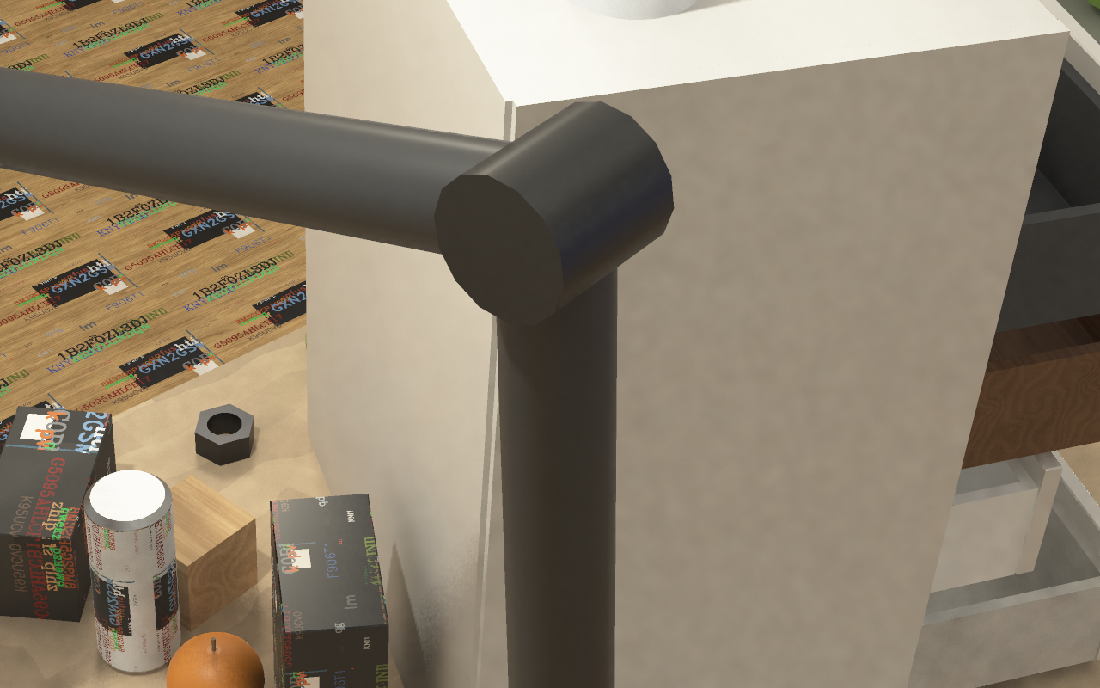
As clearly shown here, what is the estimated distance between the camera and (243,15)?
12.452ft

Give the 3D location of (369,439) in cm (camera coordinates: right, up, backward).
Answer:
(-11.3, -6.0, -137.3)

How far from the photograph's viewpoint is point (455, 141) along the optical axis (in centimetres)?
80.0

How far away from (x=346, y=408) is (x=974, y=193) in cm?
49.0

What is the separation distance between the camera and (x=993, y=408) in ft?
4.077

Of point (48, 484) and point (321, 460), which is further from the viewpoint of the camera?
point (321, 460)

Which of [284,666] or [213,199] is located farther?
[284,666]

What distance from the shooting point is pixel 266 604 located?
144.5 centimetres

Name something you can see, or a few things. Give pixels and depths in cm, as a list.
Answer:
- can [133,570]: 132.8 cm

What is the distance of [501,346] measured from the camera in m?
0.806

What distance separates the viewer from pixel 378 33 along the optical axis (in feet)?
3.870

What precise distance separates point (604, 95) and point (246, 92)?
269.5cm

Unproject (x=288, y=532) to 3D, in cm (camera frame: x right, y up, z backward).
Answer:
(-15.3, -11.0, -127.6)

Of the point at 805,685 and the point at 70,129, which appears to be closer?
the point at 70,129

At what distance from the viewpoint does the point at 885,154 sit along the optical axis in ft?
3.495

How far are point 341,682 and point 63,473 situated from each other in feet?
0.929

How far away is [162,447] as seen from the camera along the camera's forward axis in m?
1.555

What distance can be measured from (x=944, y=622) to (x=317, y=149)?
669 mm
